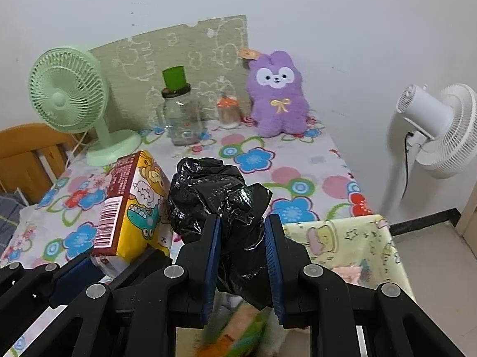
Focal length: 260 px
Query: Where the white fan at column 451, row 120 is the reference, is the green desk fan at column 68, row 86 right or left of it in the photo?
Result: Left.
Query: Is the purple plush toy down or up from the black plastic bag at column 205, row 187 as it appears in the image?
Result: Up.
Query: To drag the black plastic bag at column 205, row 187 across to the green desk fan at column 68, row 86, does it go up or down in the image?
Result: Up.
